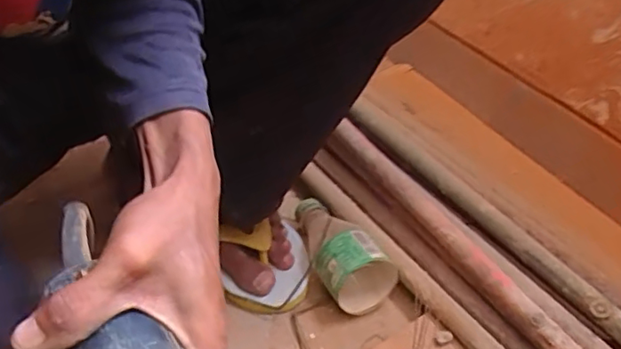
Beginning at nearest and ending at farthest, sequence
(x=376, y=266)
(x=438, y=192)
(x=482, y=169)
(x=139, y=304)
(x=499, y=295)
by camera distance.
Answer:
(x=139, y=304) < (x=499, y=295) < (x=376, y=266) < (x=438, y=192) < (x=482, y=169)

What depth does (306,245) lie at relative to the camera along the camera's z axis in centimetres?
57.1

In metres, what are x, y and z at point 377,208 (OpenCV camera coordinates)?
(0.067, 0.034, 0.583)

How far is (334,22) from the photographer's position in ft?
1.196

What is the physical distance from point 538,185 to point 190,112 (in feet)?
1.486

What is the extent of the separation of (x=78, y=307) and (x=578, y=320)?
42.7 centimetres

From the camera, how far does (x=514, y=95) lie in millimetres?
680

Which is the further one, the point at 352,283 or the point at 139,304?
the point at 352,283

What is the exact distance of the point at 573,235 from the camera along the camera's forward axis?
57.4cm

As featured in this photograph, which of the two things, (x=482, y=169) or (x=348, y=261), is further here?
(x=482, y=169)

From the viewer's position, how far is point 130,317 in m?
0.253

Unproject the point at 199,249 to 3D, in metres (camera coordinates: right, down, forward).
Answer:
(-0.052, 0.035, 0.276)

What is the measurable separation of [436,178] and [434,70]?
0.723 ft

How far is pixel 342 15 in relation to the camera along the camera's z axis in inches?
14.13

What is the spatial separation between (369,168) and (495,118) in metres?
0.235

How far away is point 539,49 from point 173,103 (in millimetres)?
447

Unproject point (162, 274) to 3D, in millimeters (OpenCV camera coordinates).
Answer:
(-66, 45, 263)

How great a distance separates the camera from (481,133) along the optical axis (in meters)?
0.720

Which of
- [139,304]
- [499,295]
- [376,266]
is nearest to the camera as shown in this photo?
[139,304]

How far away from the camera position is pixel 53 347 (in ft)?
0.781

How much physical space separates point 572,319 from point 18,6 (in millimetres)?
478

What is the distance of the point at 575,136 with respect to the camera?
2.078 ft

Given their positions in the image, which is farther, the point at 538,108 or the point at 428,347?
the point at 538,108
